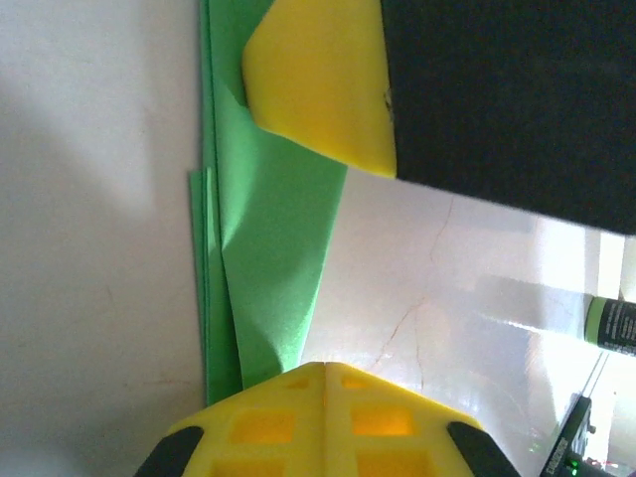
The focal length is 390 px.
Question: What's the straight distance from the spot at (69,153) over to the spot at (141,381), in cm? No need to be exact.
Answer: 4

Question: distance camera the folded green paper located at (273,249)
Measure in cm. No need to be exact.
Answer: 9

Question: is the spot at (83,381) more distant from the lens than the spot at (363,188)
Yes or no?
Answer: No

Question: Which has the lower depth value, the spot at (69,153) or the spot at (553,402)?
Answer: spot at (69,153)

Question: Let me know the depth of the spot at (141,381). Measure in cm. No need to be exact.
Answer: 7

Question: Please compute the straight-line distance between the folded green paper located at (273,249) and the spot at (553,402). Measure in cm. No need to be exact.
Answer: 34

Question: In this picture, how far from the camera is the spot at (77,107), in cm? No need to be exact.
Answer: 6

